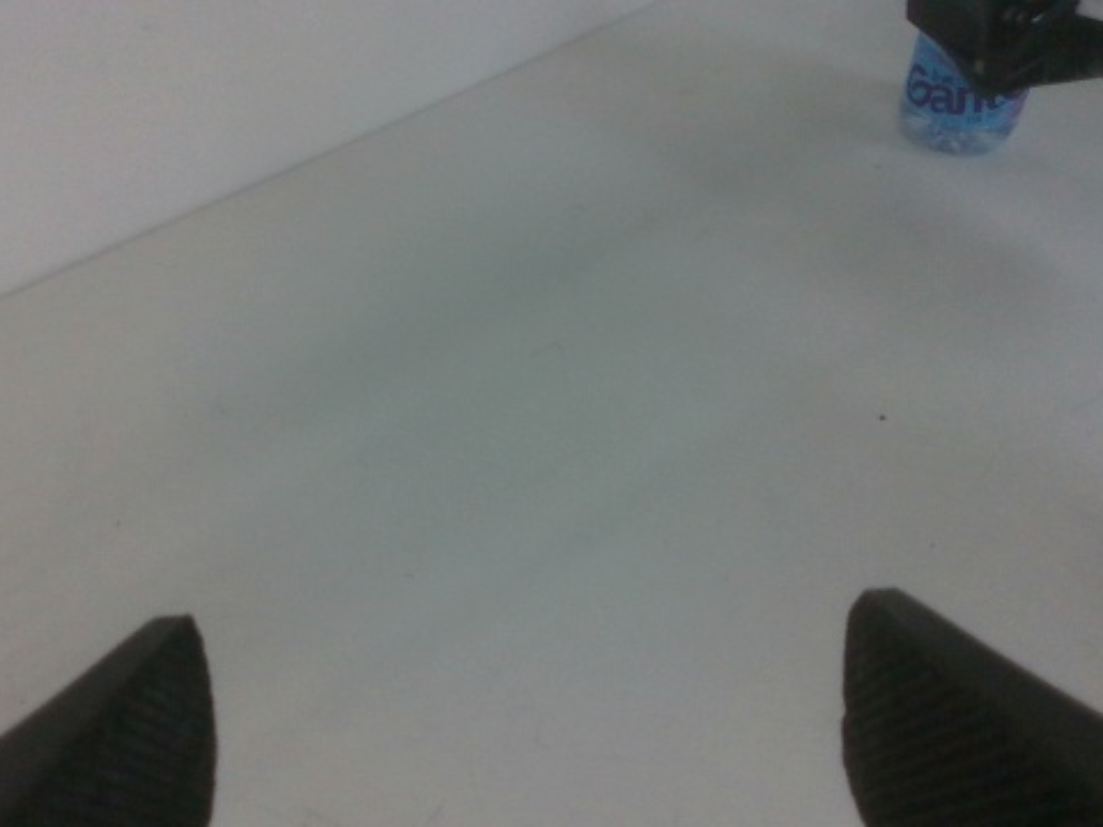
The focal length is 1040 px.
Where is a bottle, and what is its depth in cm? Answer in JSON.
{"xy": [959, 109], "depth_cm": 55.0}
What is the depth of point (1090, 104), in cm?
62.0
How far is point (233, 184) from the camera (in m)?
0.589
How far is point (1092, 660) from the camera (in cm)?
38.3
